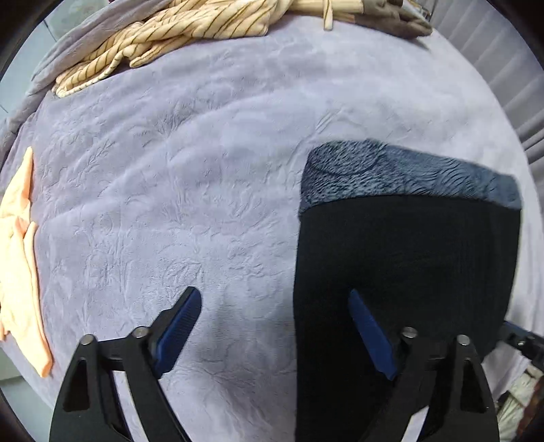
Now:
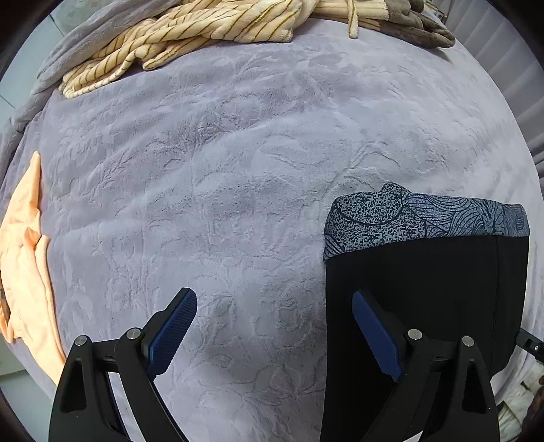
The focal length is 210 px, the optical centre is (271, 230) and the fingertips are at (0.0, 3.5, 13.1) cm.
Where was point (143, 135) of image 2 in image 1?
[126, 121]
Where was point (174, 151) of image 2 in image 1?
[152, 133]
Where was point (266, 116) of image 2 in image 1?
[236, 97]
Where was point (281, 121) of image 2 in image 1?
[249, 99]
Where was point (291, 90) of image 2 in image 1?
[261, 74]
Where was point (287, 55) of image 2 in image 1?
[261, 47]
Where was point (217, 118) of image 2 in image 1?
[191, 101]
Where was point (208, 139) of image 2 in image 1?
[183, 120]
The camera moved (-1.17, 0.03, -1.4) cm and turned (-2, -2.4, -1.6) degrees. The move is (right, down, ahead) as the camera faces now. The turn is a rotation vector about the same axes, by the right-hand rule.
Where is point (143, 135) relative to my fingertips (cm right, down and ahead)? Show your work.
Match in image 1: (126, 121)
Lens distortion: too large to triangulate
Depth ~ 18.5 cm
Right of the camera ~ -14.2 cm
Down from the camera ~ -10.6 cm
From the fingertips = (right, down, depth) - fingertips = (-14.2, -10.6, 18.5) - (0.0, 3.5, 13.1) = (-14.2, -14.1, 5.4) cm
Between the fingers? no
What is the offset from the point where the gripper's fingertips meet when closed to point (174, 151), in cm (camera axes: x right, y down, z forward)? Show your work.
Match in image 1: (152, 133)
Lens distortion: too large to triangulate
Depth ~ 17.9 cm
Right of the camera ~ -9.4 cm
Down from the camera ~ -7.7 cm
From the fingertips = (right, down, depth) - fingertips = (-9.4, -7.7, 17.9) - (0.0, 3.5, 13.1) = (-9.4, -11.2, 4.8) cm
Between the fingers? no
